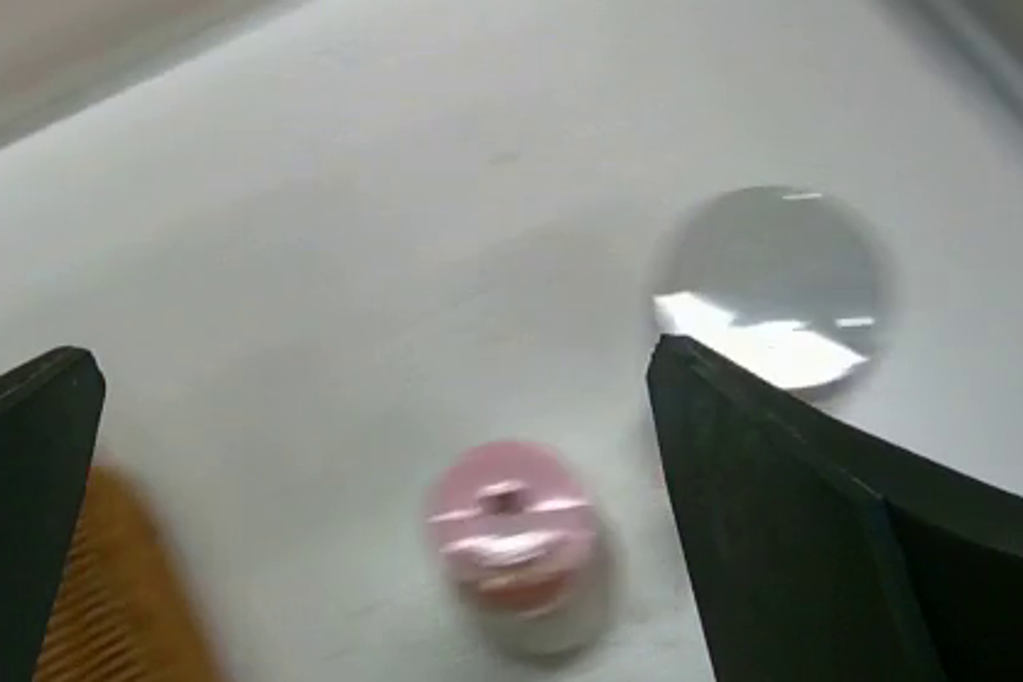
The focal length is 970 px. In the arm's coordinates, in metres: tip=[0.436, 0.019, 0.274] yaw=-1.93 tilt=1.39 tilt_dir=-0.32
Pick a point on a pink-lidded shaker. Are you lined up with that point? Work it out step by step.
Pink-lidded shaker: at (516, 531)
Spot straight below the gripper: (503, 548)
Error right in the image ≈ 0.004 m
Error up in the image ≈ 0.005 m
Image right, in the arm's axes = (cos(yaw), sin(yaw)) = (cos(-1.93), sin(-1.93)) = (-0.352, -0.936)
Image up, in the arm's axes = (-sin(yaw), cos(yaw)) = (0.936, -0.352)
Move = error right × image right + error up × image up = 0.004 × (-0.352, -0.936) + 0.005 × (0.936, -0.352) = (0.003, -0.006) m
New position = tip + move = (0.436, 0.019) + (0.003, -0.006) = (0.439, 0.013) m
Distance to move = √(0.003² + (-0.006)²) = 0.007 m
Lined up (within 0.02 m)? 0.007 < 0.02, so yes
